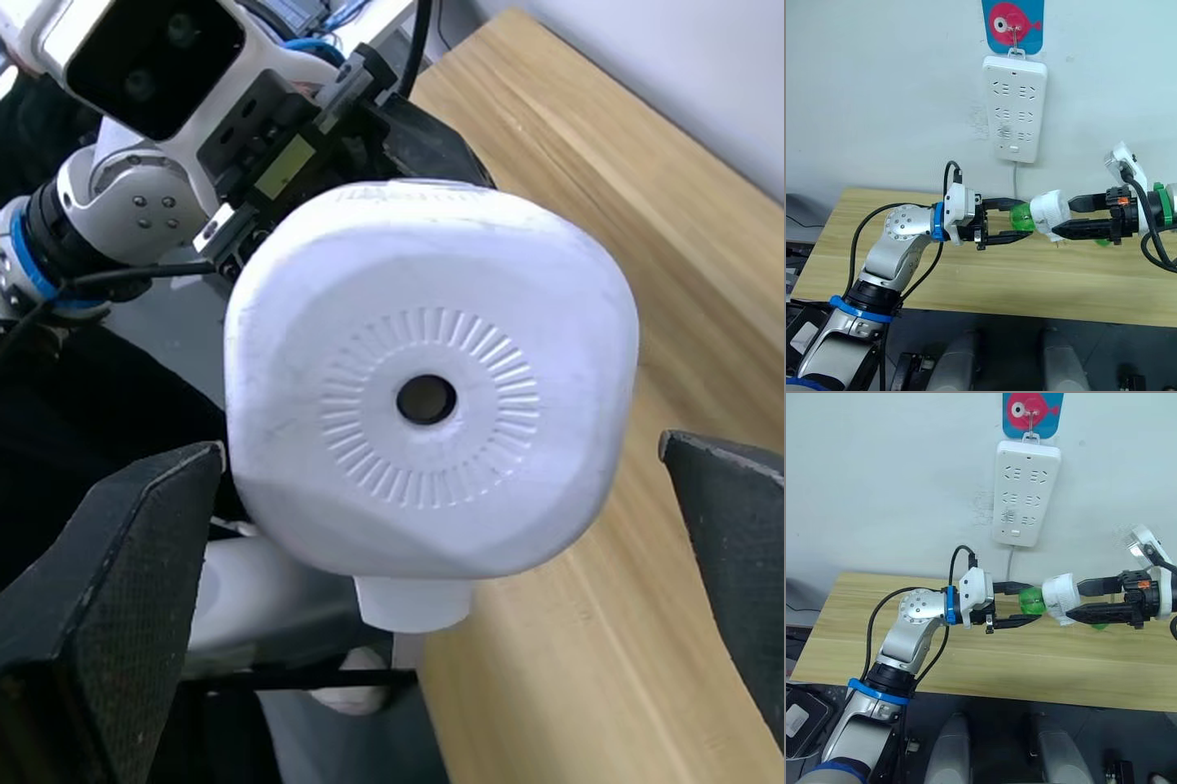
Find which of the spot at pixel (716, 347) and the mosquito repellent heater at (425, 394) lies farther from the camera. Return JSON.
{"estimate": "spot at pixel (716, 347)"}
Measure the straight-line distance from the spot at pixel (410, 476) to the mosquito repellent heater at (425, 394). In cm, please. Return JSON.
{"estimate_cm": 1.2}
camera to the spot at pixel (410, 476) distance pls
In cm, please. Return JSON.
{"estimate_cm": 9.2}
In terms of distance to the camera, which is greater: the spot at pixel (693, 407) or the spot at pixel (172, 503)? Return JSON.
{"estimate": "spot at pixel (693, 407)"}
